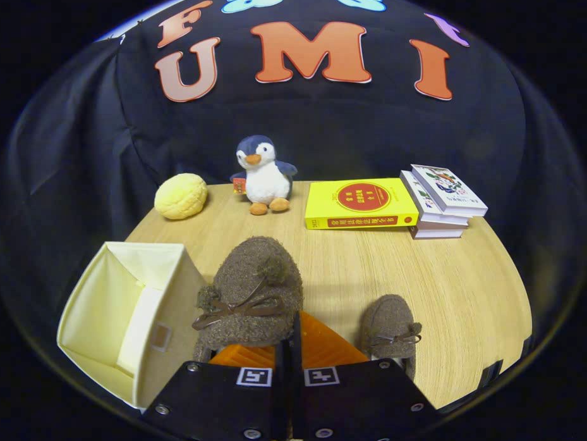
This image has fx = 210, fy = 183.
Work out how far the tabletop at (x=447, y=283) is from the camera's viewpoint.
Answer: 12.3 in
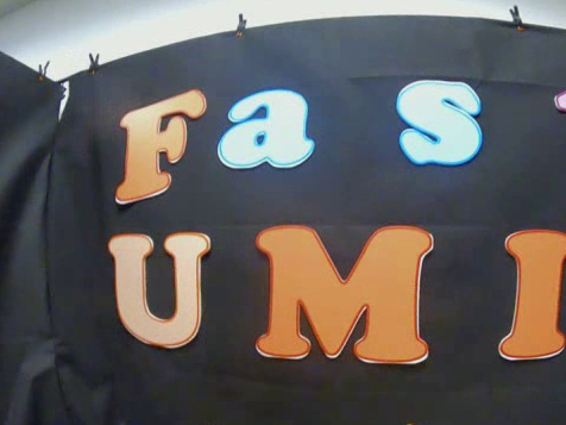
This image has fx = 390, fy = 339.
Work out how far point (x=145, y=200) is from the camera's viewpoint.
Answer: 37.8 in
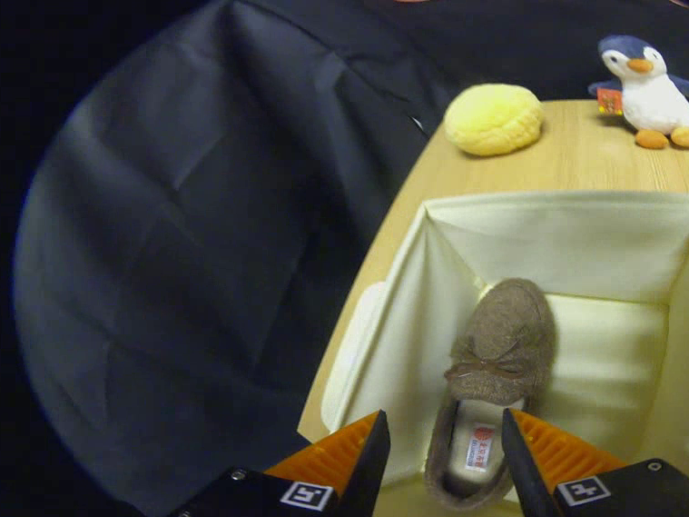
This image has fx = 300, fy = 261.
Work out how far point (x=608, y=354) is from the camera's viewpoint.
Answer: 6.8 in
